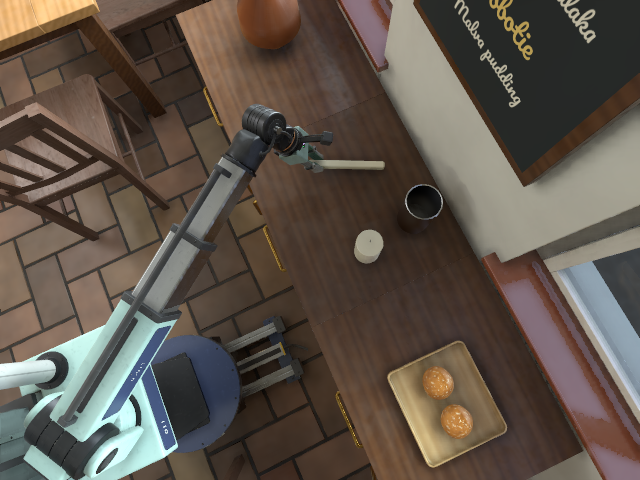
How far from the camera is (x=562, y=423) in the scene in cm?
93.4

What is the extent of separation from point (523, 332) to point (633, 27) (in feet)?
2.182

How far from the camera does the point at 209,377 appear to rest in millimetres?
1601

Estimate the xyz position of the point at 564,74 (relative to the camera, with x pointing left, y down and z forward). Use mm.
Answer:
(-297, -201, 496)

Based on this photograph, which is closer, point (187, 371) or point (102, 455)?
point (102, 455)

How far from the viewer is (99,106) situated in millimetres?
1642

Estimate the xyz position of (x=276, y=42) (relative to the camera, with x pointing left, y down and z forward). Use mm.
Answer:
(116, -529, 1094)

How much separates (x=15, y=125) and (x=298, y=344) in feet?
4.272

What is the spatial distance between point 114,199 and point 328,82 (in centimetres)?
139.5

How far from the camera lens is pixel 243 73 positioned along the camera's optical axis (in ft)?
3.827

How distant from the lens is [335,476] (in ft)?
5.659

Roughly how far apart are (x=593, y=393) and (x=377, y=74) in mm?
940

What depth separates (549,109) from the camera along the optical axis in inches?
21.44

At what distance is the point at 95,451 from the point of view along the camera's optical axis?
816 millimetres

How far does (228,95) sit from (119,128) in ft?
4.137

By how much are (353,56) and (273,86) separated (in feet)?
0.801

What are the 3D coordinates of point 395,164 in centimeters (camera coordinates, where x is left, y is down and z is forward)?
(-20.1, -20.1, 108.8)

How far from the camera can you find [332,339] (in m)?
0.994

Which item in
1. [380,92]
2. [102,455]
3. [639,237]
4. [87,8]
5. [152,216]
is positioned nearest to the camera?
[639,237]

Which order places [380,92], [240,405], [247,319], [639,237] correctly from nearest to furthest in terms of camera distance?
[639,237], [380,92], [240,405], [247,319]

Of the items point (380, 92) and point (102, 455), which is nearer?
point (102, 455)

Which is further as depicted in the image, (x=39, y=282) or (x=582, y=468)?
(x=39, y=282)

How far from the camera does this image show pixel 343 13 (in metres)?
1.209
